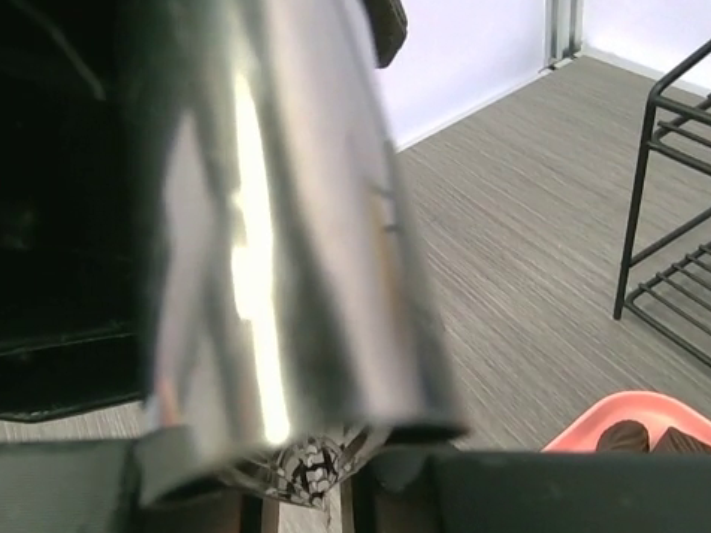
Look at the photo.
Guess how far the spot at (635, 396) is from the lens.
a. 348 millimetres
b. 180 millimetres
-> a
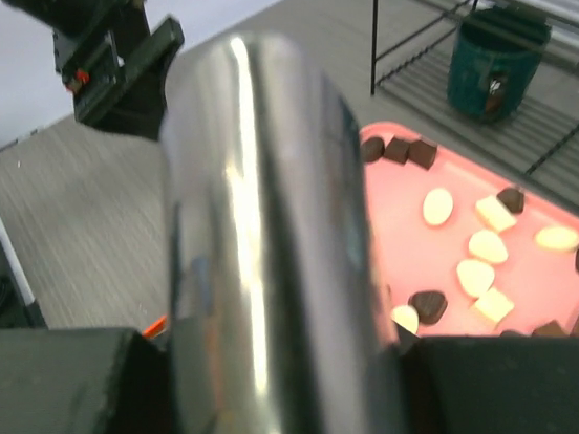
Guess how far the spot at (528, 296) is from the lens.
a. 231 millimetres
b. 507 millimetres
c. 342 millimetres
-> c
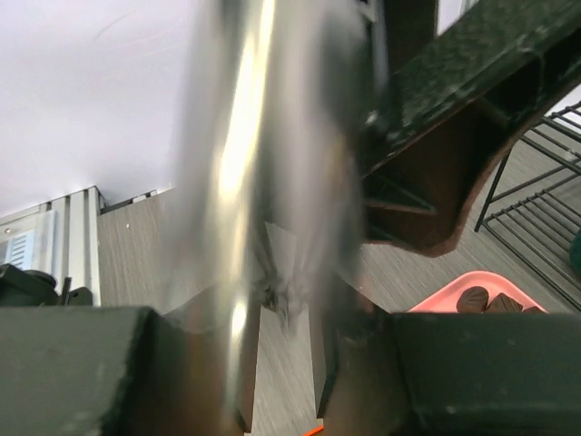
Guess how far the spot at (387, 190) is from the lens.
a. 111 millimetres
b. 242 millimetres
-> a
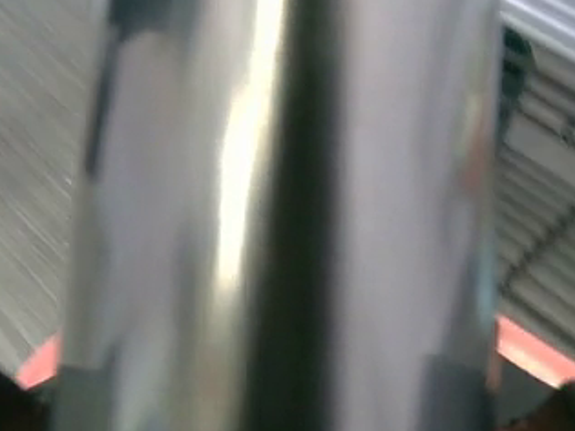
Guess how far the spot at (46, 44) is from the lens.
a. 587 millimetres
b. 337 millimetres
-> a
